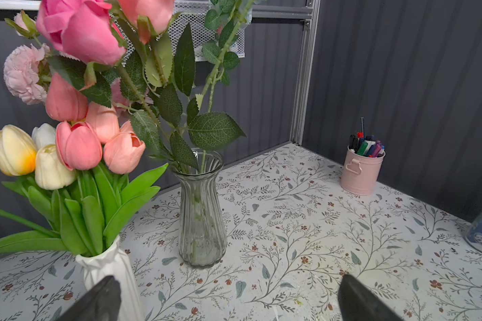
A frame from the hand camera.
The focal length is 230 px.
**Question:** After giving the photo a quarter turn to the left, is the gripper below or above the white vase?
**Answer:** above

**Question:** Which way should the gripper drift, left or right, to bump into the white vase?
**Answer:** left

